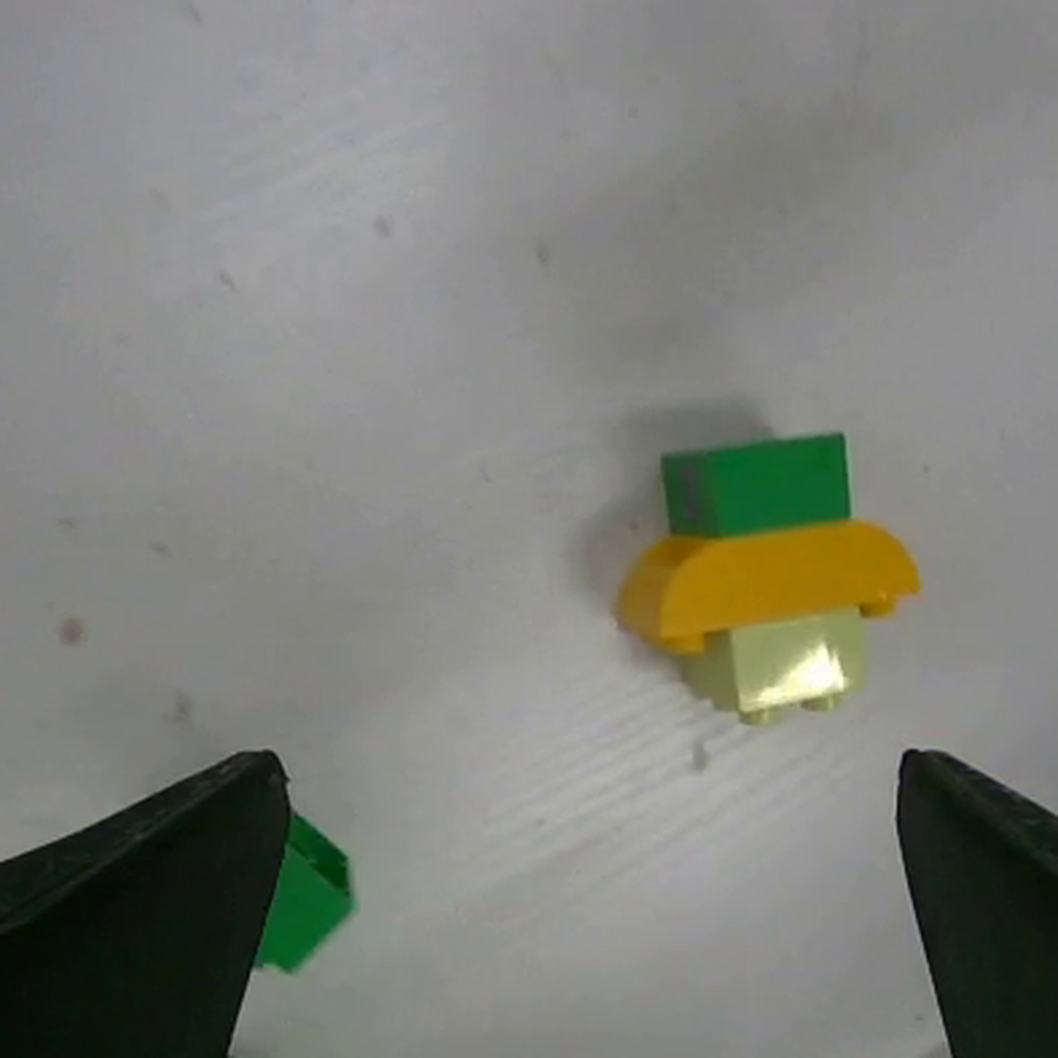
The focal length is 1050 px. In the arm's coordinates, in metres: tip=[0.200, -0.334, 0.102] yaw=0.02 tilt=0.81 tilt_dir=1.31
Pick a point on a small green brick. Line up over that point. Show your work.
Small green brick: pixel (763, 484)
Spot straight below the gripper: (483, 681)
Error right in the picture ≈ 0.056 m
Error up in the picture ≈ 0.044 m
Picture right, in the arm's axes = (cos(yaw), sin(yaw)) = (cos(0.02), sin(0.02)) = (1.000, 0.020)
Picture up, in the arm's axes = (-sin(yaw), cos(yaw)) = (-0.020, 1.000)
Move = error right · picture right + error up · picture up = 0.056 · (1.000, 0.020) + 0.044 · (-0.020, 1.000) = (0.055, 0.045) m
Target = tip + move = (0.200, -0.334) + (0.055, 0.045) = (0.255, -0.289) m
Distance to move = √(0.055² + 0.045²) = 0.071 m
Already lined up (within 0.02 m)? 0.071 ≥ 0.02, so no
